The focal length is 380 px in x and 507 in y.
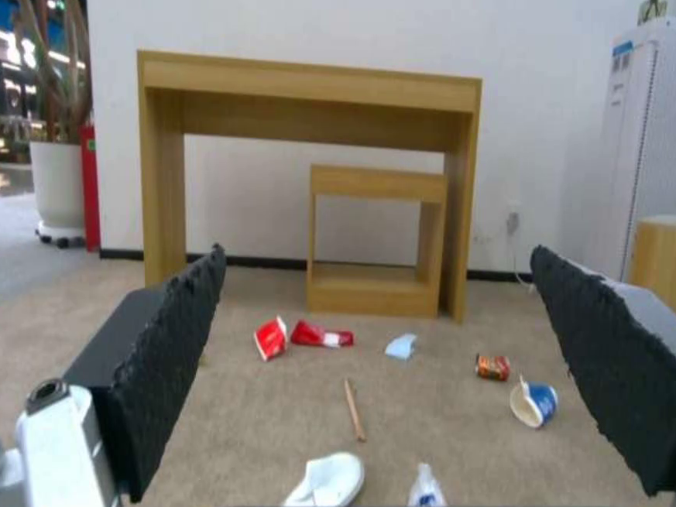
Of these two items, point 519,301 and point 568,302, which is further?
point 519,301

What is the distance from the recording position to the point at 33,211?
3344 mm

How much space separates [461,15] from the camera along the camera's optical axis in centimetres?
199.1

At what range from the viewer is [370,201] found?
2.12 m

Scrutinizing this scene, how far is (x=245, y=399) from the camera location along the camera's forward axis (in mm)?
1015

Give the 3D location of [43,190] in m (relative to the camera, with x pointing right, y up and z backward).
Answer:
(-1.724, 0.275, -2.238)

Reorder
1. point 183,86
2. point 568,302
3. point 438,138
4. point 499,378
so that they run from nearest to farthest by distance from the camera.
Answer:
1. point 568,302
2. point 499,378
3. point 183,86
4. point 438,138

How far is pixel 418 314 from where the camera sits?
1596 mm

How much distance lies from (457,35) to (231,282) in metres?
1.54

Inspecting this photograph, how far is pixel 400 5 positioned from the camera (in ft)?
6.50

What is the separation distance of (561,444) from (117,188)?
2.22m

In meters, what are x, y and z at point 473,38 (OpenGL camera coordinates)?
(0.733, 0.872, -2.008)

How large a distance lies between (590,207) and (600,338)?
249.8 cm

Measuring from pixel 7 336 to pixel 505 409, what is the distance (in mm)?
1588

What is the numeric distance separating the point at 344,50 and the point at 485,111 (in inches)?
32.04

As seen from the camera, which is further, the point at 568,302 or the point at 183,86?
the point at 183,86

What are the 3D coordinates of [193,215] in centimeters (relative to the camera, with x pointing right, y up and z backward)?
(-81.1, 15.7, -212.4)

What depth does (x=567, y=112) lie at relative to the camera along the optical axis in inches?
81.29

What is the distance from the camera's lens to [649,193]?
60.69 inches

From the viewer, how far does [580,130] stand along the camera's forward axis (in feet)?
6.82

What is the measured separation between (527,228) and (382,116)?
3.453 ft

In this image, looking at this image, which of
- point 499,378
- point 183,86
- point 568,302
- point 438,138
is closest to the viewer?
point 568,302
